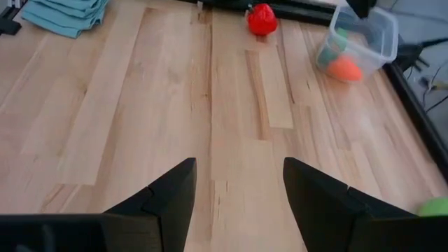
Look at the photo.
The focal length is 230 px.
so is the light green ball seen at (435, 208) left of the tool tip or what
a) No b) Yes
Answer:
a)
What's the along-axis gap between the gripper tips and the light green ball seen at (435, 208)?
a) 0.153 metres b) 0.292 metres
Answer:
a)
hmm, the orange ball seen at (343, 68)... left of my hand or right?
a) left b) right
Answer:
b)
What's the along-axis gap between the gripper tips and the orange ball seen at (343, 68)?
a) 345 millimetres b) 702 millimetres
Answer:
a)
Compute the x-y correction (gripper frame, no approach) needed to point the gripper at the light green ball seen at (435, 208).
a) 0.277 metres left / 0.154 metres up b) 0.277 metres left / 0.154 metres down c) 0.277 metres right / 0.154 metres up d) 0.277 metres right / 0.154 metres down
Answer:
d)
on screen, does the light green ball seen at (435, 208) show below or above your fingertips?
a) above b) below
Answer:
b)
